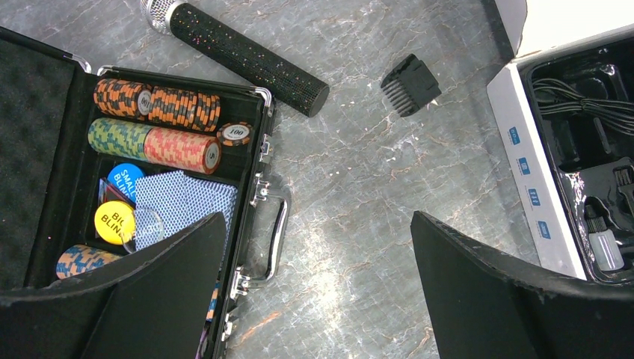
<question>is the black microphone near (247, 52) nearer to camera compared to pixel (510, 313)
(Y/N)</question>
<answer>N.</answer>
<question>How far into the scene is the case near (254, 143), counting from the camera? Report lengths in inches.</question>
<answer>12.6</answer>
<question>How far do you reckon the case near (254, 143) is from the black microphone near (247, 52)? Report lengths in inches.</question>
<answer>3.8</answer>
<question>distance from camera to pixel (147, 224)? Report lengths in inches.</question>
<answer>13.5</answer>
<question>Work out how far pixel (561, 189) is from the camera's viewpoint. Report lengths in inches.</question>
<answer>10.3</answer>
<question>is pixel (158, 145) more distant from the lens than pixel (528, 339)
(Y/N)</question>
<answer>Y.</answer>
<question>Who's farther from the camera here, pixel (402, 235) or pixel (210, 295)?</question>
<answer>pixel (402, 235)</answer>
